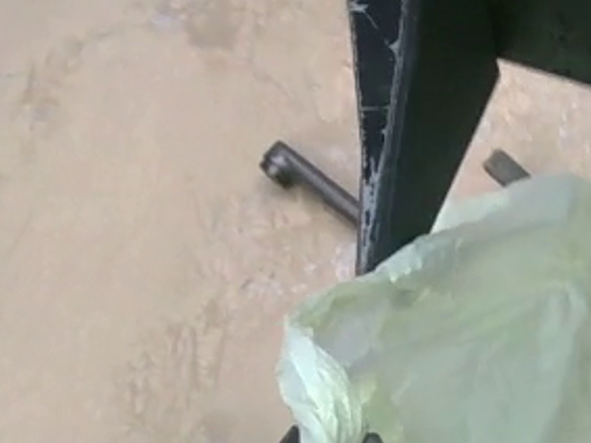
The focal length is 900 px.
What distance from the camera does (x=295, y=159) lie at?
0.573m

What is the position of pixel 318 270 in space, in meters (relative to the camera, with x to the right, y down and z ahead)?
(0.016, 0.031, 0.561)

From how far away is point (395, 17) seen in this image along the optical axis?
182mm

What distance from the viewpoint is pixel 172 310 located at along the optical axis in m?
0.577

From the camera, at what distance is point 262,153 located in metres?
0.612

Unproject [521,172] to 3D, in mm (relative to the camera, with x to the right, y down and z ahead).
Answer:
(131, -28, 513)

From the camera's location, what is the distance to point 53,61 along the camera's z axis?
69.8cm

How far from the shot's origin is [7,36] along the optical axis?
2.371 feet

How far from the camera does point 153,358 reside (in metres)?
0.567

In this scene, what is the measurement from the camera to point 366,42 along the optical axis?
7.51 inches

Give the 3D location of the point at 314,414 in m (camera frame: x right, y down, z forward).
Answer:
(0.003, 0.031, 0.141)

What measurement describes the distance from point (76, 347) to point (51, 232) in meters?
0.089

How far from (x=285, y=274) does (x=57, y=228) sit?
0.556ft

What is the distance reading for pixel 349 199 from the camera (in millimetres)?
551
